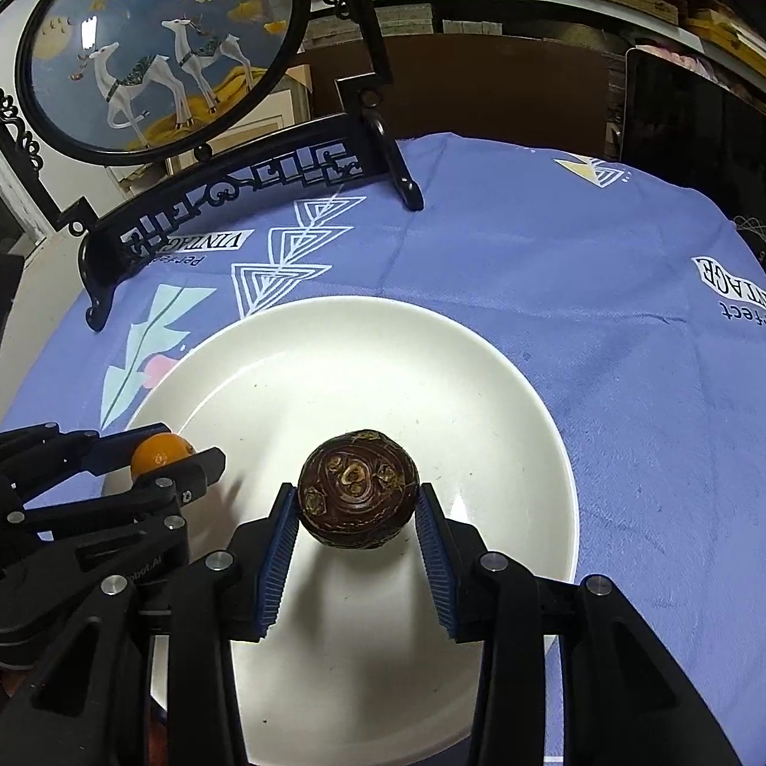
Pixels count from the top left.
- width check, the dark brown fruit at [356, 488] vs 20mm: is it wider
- Yes.
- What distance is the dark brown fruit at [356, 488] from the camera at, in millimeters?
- About 108mm.
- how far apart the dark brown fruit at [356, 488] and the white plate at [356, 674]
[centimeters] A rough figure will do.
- About 10cm.
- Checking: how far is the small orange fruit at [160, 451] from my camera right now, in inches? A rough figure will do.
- About 6in.
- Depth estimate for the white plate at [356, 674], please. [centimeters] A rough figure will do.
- About 13cm.
